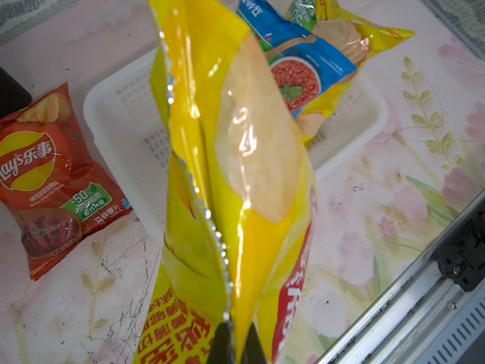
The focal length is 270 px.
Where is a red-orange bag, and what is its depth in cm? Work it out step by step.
Location: (29, 157)
Edge pixels: (9, 116), (83, 237)
Apparent size = √((83 − 9)² + (237 − 116)²) = 142 px
True size ≈ 18.3 cm
Distance = focal length × true size / apparent size = 270 × 18.3 / 142 = 34.8 cm
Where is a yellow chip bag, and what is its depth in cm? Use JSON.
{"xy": [240, 210], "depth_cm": 7.8}
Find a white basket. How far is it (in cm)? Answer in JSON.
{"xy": [121, 111], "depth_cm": 39.7}
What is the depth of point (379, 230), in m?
0.444
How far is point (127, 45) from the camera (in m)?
0.498
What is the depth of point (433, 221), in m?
0.450
